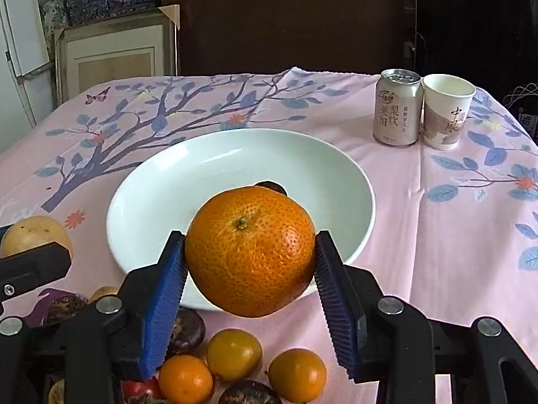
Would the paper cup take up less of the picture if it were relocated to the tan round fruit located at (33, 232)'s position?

no

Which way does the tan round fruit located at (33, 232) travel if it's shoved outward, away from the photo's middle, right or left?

left

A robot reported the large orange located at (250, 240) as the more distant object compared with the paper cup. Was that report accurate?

no

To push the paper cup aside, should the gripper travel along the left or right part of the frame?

right

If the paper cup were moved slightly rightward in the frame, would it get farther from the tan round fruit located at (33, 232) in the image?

yes

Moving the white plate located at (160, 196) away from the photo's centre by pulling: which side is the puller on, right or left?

left

